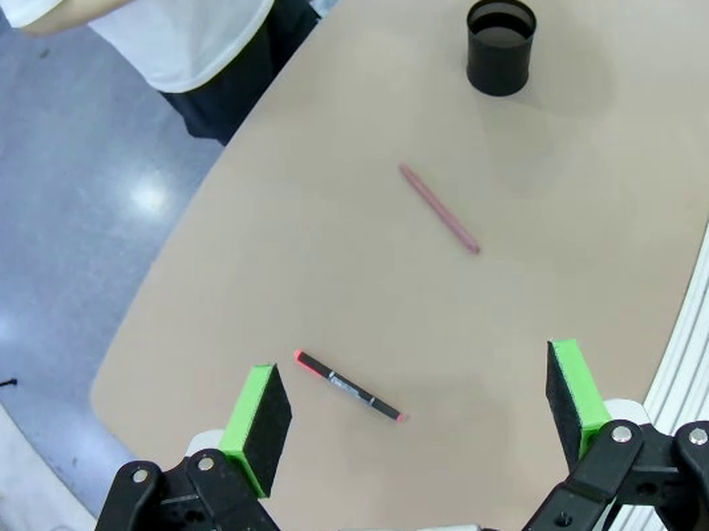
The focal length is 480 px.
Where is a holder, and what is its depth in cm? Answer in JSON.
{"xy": [499, 43], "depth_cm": 56.2}
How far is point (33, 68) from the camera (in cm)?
217.0
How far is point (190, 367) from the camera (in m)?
0.534
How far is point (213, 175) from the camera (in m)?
0.615
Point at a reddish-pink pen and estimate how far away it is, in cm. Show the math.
Pixel: (440, 207)
Edge pixels: (401, 166), (478, 252)
Apparent span = sqrt((478 - 401)^2 + (252 - 166)^2) = 115 px
True span: about 14.1 cm
Distance = focal length * true span / apparent span = 480 * 14.1 / 115 = 58.9 cm
